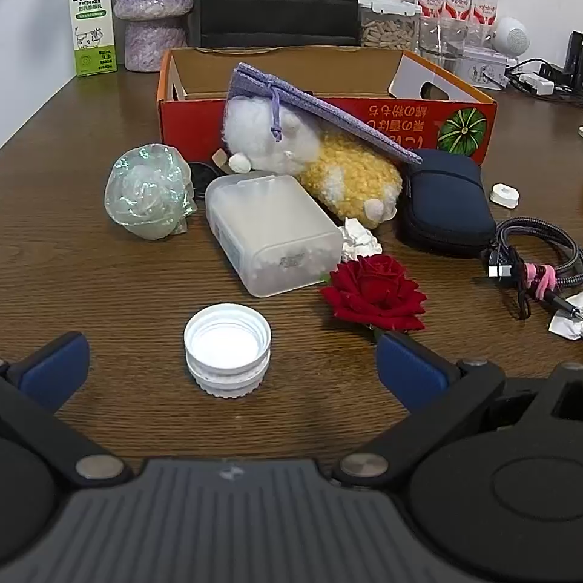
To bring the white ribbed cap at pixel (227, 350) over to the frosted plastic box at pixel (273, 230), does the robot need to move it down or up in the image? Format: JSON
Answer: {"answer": "up"}
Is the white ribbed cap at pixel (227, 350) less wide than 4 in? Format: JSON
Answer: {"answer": true}
